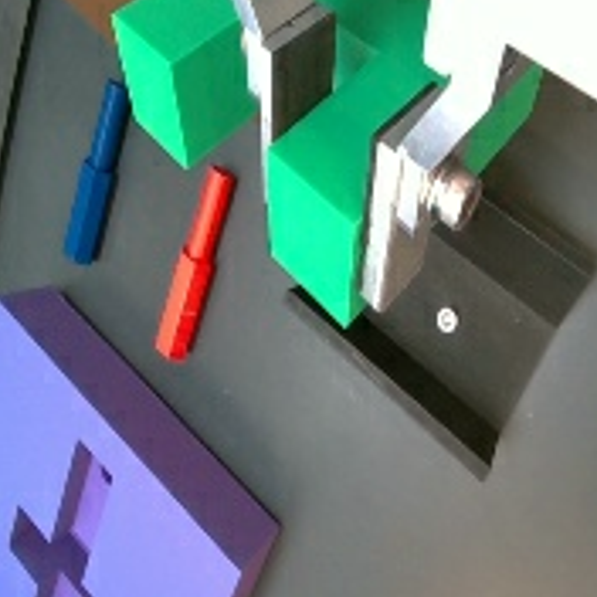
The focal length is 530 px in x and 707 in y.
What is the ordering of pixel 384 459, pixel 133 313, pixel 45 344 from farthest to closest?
pixel 133 313 > pixel 45 344 > pixel 384 459

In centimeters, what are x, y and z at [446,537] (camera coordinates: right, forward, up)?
(8.7, 30.6, -10.6)

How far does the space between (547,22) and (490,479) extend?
0.26 meters

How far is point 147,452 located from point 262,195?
144mm

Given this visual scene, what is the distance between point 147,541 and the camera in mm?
337

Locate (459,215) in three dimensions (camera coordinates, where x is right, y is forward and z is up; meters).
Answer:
(0.034, 0.113, 0.013)

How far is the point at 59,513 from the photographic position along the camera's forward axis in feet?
1.23

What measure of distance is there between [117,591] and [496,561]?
0.808 feet

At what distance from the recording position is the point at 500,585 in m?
0.29

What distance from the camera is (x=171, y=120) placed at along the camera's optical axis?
0.18 meters

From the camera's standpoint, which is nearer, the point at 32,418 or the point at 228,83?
the point at 228,83

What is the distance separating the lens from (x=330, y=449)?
0.33 m

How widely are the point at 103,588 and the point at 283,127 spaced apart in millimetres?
308

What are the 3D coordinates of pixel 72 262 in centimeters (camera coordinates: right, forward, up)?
(-17.6, 41.6, 2.1)

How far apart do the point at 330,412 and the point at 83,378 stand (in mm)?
170

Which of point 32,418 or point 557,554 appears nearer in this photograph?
point 557,554

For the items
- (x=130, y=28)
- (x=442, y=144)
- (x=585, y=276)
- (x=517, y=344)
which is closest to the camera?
(x=442, y=144)

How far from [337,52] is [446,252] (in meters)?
0.13

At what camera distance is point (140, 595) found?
344mm

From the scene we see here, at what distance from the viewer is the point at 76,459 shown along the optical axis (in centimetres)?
36.4

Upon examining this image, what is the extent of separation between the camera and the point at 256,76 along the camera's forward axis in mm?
144

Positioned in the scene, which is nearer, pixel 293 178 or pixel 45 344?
pixel 293 178

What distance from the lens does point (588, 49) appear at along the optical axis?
0.226 feet
